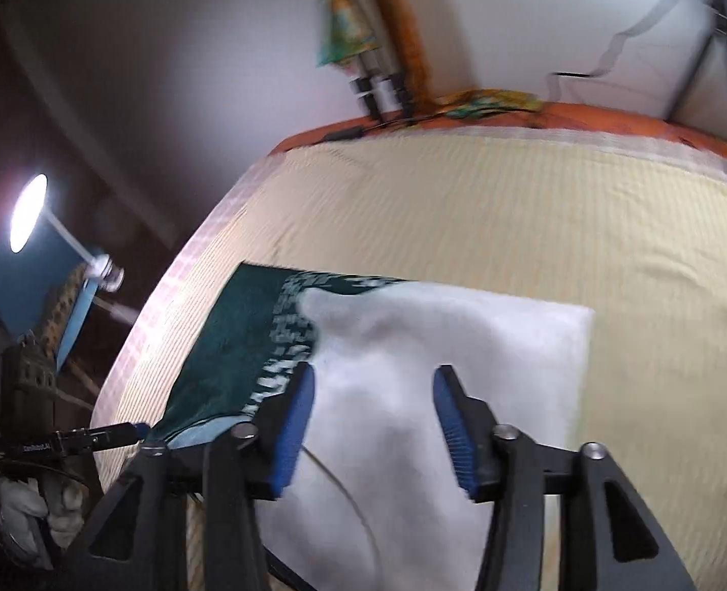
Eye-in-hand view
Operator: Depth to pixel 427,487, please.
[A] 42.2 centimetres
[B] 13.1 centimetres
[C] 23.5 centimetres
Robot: [B] 13.1 centimetres
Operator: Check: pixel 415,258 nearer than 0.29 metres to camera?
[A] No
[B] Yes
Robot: [B] Yes
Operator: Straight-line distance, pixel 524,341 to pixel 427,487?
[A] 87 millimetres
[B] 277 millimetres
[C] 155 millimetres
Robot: [A] 87 millimetres
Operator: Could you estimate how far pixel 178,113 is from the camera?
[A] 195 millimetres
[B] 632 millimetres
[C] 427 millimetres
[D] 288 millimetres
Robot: [B] 632 millimetres
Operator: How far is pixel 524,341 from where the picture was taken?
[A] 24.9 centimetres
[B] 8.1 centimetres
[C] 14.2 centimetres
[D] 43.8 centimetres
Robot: [C] 14.2 centimetres
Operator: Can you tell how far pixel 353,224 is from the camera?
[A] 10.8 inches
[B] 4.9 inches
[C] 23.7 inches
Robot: [A] 10.8 inches
